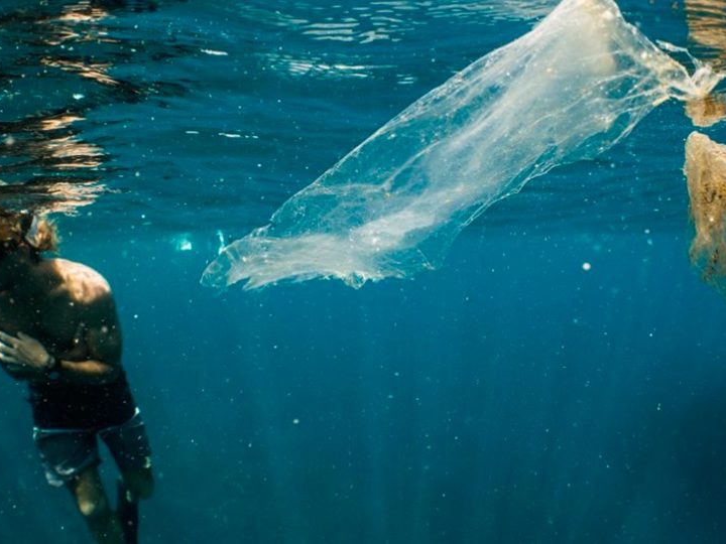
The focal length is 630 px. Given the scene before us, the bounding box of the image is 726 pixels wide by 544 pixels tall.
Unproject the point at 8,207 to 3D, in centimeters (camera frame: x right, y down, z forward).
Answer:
(-934, -171, 1642)

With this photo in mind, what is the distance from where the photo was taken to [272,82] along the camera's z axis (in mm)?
9575

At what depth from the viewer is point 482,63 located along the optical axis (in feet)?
14.2

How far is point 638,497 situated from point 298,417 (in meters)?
33.2

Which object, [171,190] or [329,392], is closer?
[171,190]

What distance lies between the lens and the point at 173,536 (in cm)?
1758

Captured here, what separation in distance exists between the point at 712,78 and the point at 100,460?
21.2 ft

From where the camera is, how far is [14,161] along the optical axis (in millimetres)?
12107

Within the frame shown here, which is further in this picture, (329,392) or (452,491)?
(329,392)

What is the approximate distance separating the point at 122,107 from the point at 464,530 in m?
13.8

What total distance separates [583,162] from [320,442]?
18.3 metres

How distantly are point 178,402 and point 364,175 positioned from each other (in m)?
58.7

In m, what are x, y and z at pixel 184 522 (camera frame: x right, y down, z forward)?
(-5.21, 7.28, 18.23)

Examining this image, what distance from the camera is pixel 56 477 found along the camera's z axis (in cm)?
632

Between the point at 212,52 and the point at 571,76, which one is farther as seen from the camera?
the point at 212,52

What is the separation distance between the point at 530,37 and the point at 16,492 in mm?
23389

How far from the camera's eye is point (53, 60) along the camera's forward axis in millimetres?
7755

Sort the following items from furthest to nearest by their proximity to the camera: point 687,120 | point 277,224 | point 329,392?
point 329,392 > point 687,120 > point 277,224

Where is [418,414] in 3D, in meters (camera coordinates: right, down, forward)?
(4.33, 11.09, 49.13)

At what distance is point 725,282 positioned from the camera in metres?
4.68

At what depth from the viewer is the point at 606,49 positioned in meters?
3.77

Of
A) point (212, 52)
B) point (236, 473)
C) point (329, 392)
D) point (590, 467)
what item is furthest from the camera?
point (329, 392)

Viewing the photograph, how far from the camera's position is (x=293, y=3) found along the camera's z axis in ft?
22.9
